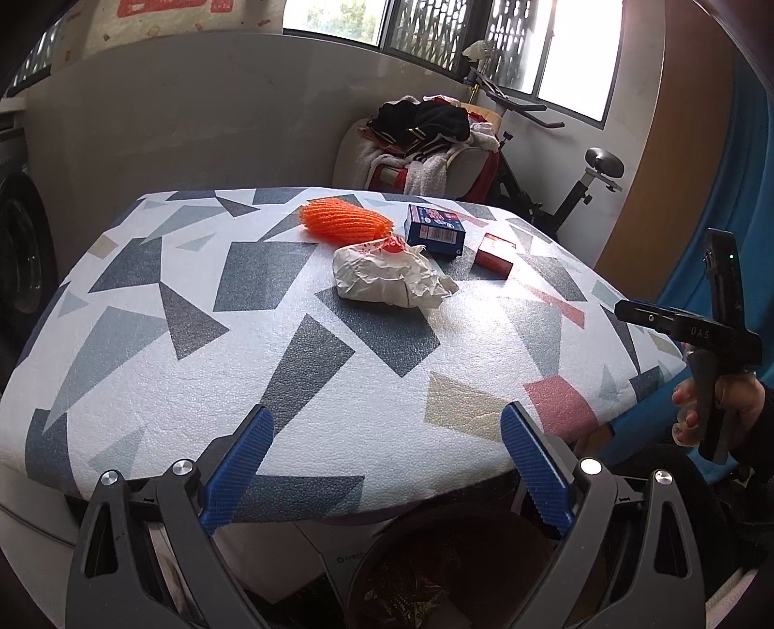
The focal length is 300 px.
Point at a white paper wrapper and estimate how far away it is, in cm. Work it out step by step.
Position in the image: (388, 271)
Endpoints: (332, 261), (452, 279)
Size in pixels = √((452 − 332)² + (279 − 261)²) = 121 px
Physical size ≈ 12.7 cm
Depth = focal length × physical size ÷ size in pixels = 300 × 12.7 ÷ 121 = 31.5 cm
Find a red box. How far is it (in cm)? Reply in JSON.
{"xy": [496, 254], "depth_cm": 41.2}
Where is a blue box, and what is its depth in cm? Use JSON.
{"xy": [439, 230], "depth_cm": 40.3}
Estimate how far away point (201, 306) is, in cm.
25.6
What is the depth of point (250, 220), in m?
0.419
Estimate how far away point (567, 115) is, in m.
1.151
